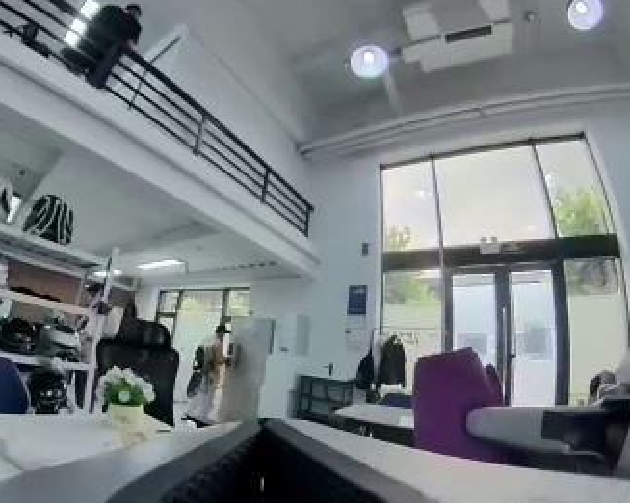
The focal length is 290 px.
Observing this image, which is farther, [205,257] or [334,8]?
[205,257]

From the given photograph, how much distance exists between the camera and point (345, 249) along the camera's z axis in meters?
4.715

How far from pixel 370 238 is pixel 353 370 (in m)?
2.029

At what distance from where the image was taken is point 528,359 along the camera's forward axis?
3421mm

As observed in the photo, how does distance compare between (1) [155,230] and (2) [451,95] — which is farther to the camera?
(2) [451,95]

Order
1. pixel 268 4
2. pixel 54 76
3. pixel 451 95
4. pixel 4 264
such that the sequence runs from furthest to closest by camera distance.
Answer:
pixel 451 95 > pixel 268 4 > pixel 54 76 > pixel 4 264

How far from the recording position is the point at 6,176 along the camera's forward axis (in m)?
2.167

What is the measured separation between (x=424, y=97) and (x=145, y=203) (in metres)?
4.647

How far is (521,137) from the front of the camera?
424.9cm

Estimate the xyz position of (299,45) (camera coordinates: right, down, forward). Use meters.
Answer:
(-0.149, -3.452, 4.390)

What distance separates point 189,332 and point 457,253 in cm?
513.3

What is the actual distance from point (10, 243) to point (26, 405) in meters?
1.540

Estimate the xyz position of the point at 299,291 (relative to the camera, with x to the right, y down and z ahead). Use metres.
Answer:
(-0.247, 0.667, 4.770)

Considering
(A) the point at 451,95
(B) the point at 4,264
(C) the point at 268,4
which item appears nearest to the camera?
(B) the point at 4,264

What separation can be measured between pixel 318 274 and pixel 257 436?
15.307 feet

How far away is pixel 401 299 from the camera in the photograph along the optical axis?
433.7cm

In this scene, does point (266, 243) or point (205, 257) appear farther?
point (205, 257)

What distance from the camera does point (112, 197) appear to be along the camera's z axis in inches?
115.37

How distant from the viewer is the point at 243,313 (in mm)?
5188

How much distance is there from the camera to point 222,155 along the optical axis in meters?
3.354

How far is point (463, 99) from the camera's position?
4.352 m

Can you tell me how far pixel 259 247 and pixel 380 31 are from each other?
12.669 feet

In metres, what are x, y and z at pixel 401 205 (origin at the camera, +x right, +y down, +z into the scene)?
(1.458, -0.777, 4.910)
